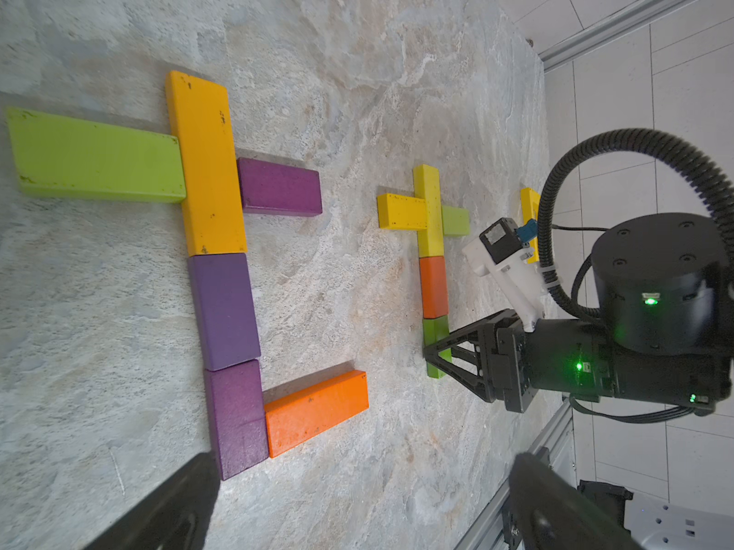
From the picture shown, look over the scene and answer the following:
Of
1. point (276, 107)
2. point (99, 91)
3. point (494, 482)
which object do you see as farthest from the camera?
point (494, 482)

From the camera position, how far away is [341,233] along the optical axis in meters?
0.25

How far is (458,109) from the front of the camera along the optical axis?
0.40m

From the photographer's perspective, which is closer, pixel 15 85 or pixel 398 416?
pixel 15 85

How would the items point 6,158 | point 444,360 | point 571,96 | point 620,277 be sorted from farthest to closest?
1. point 571,96
2. point 444,360
3. point 620,277
4. point 6,158

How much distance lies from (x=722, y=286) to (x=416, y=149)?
0.831 ft

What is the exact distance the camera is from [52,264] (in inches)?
5.31

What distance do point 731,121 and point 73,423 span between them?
922 millimetres

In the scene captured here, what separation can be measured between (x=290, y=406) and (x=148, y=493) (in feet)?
0.26

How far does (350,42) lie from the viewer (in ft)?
0.89

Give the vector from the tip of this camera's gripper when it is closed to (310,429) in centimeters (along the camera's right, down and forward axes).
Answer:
(-3.8, 4.4, 11.2)

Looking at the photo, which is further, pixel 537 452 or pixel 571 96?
pixel 571 96

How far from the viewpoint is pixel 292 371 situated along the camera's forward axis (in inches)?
8.42

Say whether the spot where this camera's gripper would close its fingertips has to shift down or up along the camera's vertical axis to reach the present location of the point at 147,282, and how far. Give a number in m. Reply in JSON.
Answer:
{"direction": "up", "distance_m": 0.051}

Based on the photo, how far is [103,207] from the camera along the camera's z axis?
0.15 meters

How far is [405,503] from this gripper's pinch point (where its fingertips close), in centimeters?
25.1

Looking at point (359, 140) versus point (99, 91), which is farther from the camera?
point (359, 140)

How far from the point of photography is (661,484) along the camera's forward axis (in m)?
0.64

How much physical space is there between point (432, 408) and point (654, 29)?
790mm

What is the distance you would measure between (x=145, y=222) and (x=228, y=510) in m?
0.16

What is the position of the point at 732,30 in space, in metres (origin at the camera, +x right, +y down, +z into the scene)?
(0.617, -0.386, 0.541)

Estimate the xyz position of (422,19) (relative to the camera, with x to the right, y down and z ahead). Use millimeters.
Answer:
(62, -264, 354)

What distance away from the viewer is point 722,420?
0.57m

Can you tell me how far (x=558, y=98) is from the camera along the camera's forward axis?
27.95 inches

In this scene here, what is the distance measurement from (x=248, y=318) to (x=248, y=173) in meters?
0.08

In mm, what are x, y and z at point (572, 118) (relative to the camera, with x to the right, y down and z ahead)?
(455, -323, 696)

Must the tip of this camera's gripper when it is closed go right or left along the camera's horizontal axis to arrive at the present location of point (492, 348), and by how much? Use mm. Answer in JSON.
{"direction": "right", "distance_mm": 113}
